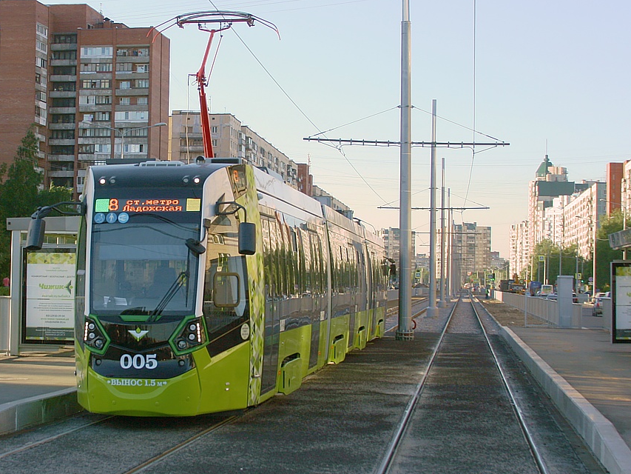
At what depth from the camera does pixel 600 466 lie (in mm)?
9809

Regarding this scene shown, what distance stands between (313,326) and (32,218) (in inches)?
222

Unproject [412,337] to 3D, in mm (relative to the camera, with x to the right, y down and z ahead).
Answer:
(2908, 3013, 30450)

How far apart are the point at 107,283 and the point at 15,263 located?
851cm

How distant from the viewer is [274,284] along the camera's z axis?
13.1 metres

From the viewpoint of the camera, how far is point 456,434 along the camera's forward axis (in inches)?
452

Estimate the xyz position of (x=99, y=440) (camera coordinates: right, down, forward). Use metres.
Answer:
(-2.26, 2.13, 10.47)

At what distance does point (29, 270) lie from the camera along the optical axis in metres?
18.4

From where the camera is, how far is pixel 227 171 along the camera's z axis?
1196 centimetres

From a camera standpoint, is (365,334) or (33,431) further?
(365,334)

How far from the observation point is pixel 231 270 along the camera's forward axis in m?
11.6

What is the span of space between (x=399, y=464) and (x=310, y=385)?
7.36m

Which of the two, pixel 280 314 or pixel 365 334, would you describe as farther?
pixel 365 334

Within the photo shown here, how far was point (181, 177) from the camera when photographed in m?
11.6

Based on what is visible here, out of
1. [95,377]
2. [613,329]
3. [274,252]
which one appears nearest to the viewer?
[95,377]

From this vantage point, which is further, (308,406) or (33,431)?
(308,406)

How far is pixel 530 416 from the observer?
1340 cm

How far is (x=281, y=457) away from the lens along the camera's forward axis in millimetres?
9646

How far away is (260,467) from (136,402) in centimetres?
227

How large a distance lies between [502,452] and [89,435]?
172 inches

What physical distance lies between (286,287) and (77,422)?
3.52m

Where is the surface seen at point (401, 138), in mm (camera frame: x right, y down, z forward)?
(2575, -2947, 30271)

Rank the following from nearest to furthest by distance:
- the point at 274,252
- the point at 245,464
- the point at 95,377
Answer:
the point at 245,464, the point at 95,377, the point at 274,252
